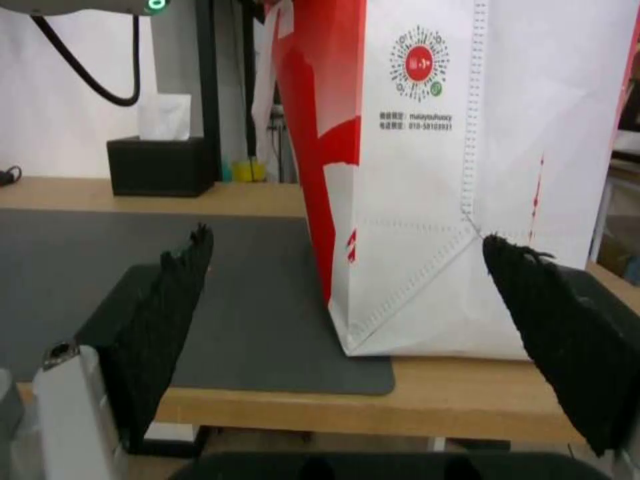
viewer distance to the spot at pixel (x=458, y=107) - 25.3 centimeters
camera-to-spot at pixel (x=147, y=351) distance - 8.1 centimeters
distance the spot at pixel (x=584, y=325) to the spot at pixel (x=147, y=351) - 10.9 centimeters
distance camera to the spot at pixel (x=383, y=203) - 27.0 centimeters
range to the spot at pixel (x=395, y=430) - 27.9 centimeters
the spot at pixel (x=229, y=357) observed depth - 31.5 centimeters
spatial distance the spot at pixel (x=458, y=107) to the spot at pixel (x=383, y=203) - 8.1 centimeters
distance from camera to the spot at pixel (x=584, y=325) - 8.0 centimeters
